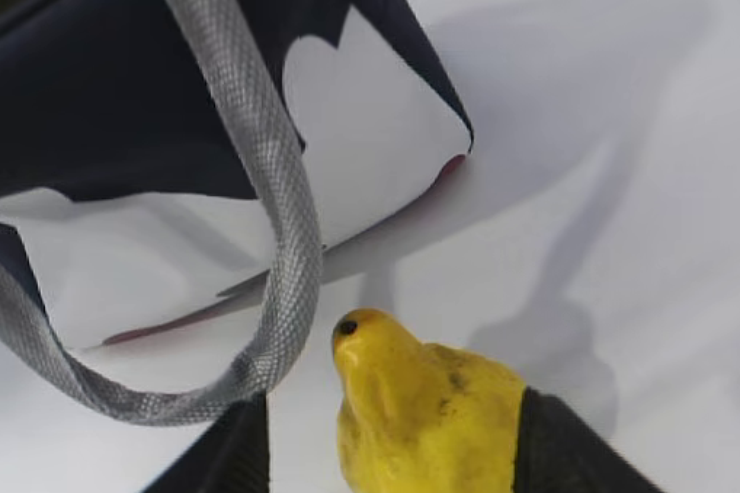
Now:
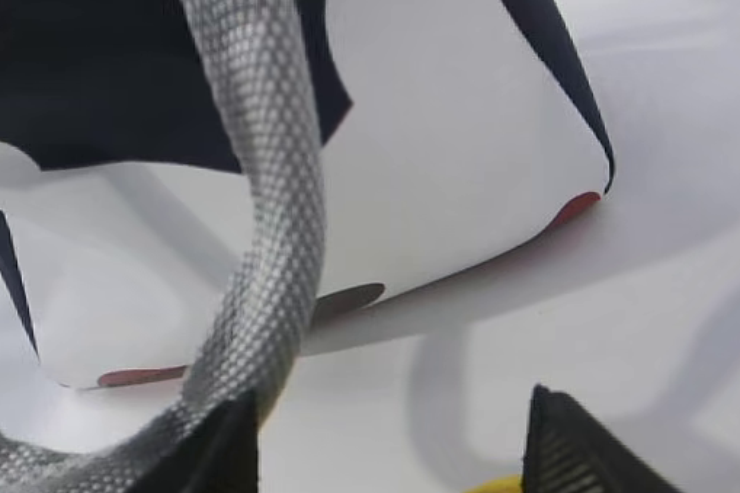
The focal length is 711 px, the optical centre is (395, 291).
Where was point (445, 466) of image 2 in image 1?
hidden
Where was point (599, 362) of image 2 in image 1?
[479, 274]
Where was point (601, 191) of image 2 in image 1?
[465, 152]
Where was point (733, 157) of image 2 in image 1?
[554, 115]
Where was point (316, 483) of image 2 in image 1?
[304, 383]
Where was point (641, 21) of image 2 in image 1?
out of view
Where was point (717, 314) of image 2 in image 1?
[549, 231]
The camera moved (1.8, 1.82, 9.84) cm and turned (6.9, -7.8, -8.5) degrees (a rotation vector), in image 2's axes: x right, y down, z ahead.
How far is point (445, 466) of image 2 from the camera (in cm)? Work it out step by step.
Same point in image 1: hidden, so can't triangulate
Depth ≈ 20.8 cm
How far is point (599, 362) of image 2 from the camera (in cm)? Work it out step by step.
Same point in image 1: (479, 274)
Lens distortion: small
With the camera's turn undone = (479, 274) rotated by (-6.9, 7.8, 8.5) degrees = (575, 381)
Shift in x = 575 − 599 = -24 px
Pixels from centre = 575 − 395 = 180 px
Depth = (focal length × move right − pixels from centre × move ahead) / shift = (711 × 1.8 − 180 × 9.84) / (-24) = (1279.8 − 1771.2) / (-24) = -491.4 / (-24) = 20.5 cm
